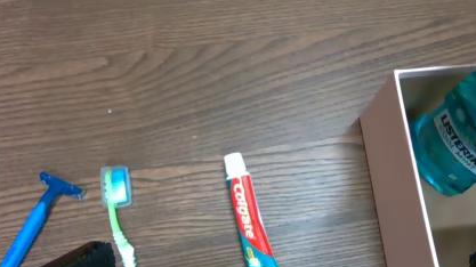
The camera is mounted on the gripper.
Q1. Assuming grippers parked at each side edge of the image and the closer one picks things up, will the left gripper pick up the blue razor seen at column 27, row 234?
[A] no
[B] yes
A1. [B] yes

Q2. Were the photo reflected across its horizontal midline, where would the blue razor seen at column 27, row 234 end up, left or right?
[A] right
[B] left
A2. [B] left

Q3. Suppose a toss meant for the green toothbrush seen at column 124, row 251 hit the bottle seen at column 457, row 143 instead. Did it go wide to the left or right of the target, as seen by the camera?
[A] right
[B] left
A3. [A] right

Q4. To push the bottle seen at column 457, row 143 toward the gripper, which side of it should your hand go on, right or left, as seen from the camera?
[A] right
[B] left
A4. [A] right

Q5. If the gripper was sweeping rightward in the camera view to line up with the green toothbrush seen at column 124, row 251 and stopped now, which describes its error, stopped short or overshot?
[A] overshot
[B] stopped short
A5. [A] overshot

